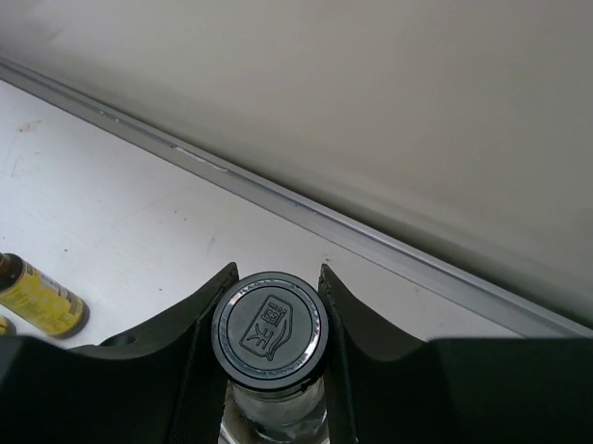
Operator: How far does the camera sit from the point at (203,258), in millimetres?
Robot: about 421 mm
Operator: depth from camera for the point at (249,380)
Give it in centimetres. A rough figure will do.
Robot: about 9 cm
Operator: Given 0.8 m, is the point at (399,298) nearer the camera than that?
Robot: yes
